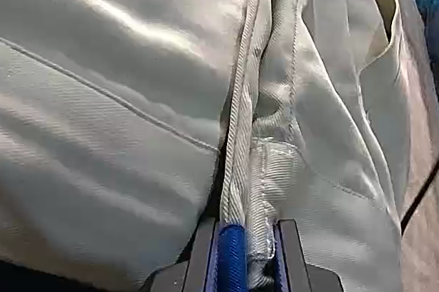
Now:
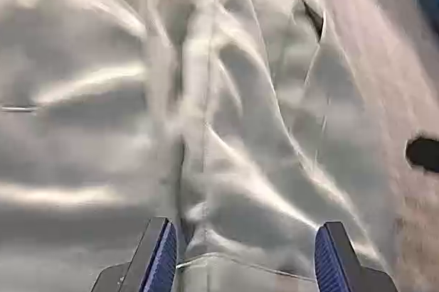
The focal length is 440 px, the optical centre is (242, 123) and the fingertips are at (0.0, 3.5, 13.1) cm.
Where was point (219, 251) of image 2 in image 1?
[297, 145]
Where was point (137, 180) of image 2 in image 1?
[218, 45]
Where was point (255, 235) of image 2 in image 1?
[328, 141]
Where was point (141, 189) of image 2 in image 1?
[221, 56]
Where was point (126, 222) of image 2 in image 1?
[197, 81]
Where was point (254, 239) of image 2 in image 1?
[326, 145]
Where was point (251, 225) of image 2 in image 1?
[329, 129]
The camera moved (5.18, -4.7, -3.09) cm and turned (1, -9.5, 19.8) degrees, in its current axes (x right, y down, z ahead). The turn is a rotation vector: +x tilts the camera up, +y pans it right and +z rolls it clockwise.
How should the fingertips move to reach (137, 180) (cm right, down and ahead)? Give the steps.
In image 1: (218, 45)
Lens distortion: small
Without the rotation = (218, 45) rotated by (-1, 9.5, -19.8) degrees = (266, 53)
Disparity in x = 266 - 137 = 129 px
Pixels from centre = 266 - 242 = 24 px
Depth = (focal length · move right - pixels from centre · move ahead) / disparity = (440 · 5.18 - 24 · (-3.09)) / 129 = (2279.2 - (-74.16)) / 129 = 2353.36 / 129 = 18.2 cm
Right of the camera ≈ -4.5 cm
Down from the camera ≈ 2.4 cm
From the fingertips = (right, down, depth) - fingertips = (-4.5, 2.4, 18.2) - (0.0, 3.5, 13.1) = (-4.5, -1.1, 5.1) cm
Between the fingers? no
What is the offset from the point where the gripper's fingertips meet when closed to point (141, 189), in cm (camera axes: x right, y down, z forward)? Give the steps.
In image 1: (221, 56)
Lens distortion: small
Without the rotation = (221, 56) rotated by (-1, 9.5, -19.8) degrees = (272, 62)
Disparity in x = 272 - 141 = 131 px
Pixels from centre = 272 - 242 = 30 px
Depth = (focal length · move right - pixels from centre · move ahead) / disparity = (440 · 5.18 - 30 · (-3.09)) / 131 = (2279.2 - (-92.7)) / 131 = 2371.9 / 131 = 18.1 cm
Right of the camera ≈ -4.3 cm
Down from the camera ≈ 2.8 cm
From the fingertips = (right, down, depth) - fingertips = (-4.3, 2.8, 18.1) - (0.0, 3.5, 13.1) = (-4.3, -0.7, 5.0) cm
Between the fingers? no
